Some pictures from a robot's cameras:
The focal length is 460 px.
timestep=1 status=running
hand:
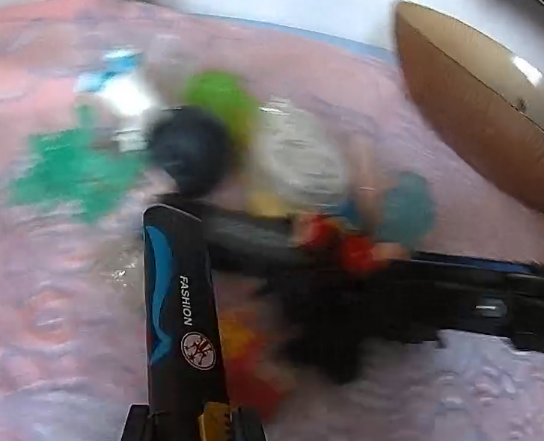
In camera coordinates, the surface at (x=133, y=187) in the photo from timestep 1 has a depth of 181 mm.
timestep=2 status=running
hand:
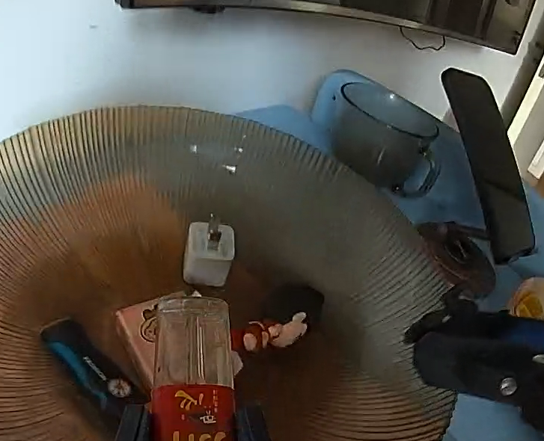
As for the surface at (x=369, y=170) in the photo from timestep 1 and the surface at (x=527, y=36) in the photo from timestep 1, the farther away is the surface at (x=527, y=36) in the photo from timestep 1.
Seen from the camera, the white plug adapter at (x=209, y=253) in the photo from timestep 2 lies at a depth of 262 mm.
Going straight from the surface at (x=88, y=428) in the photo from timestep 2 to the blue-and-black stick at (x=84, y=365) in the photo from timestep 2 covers 31 mm.
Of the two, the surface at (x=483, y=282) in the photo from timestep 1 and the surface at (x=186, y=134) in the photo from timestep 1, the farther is the surface at (x=186, y=134) in the photo from timestep 1.
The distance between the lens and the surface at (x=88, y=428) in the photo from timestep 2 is 183 mm.
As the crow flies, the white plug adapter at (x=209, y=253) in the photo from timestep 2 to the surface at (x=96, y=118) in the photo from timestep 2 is 113 mm.
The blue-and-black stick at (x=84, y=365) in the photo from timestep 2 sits 200 mm from the camera.
